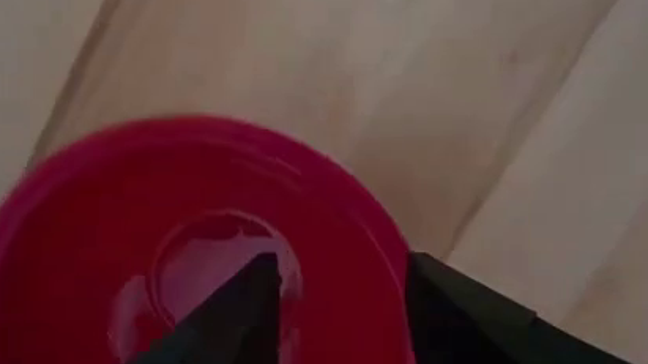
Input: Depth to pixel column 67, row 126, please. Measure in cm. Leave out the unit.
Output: 16.6
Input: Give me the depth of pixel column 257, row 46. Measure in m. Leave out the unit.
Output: 0.164
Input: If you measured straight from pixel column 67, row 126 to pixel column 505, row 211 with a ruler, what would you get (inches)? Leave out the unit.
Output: 5.9
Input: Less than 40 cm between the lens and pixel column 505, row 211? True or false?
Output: true
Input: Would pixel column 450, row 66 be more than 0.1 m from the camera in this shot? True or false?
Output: true
